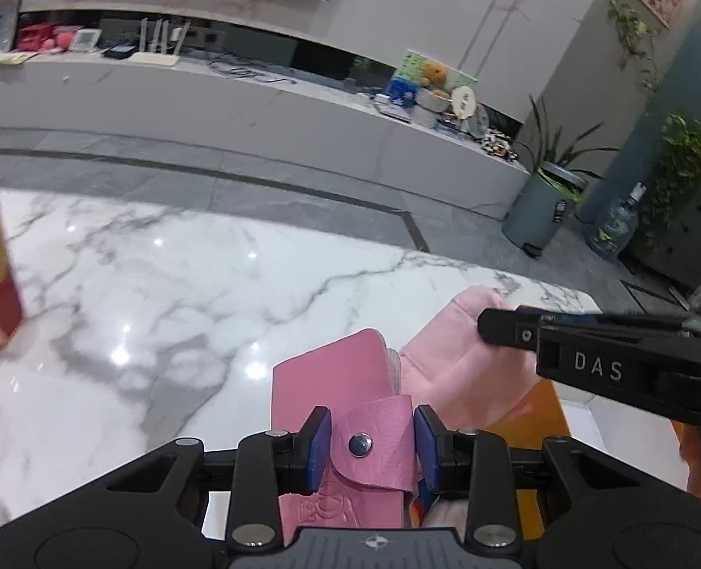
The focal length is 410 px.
- more remote of the point at 49,147 and the point at 467,85: the point at 467,85
- range the point at 49,147 to the point at 467,85: 177 cm
- the point at 22,252 distance from viewpoint: 34 cm
- range to the point at 139,343: 32 cm
- depth of the point at 195,170: 135 cm
- the point at 308,127 depth (from camera): 153 cm
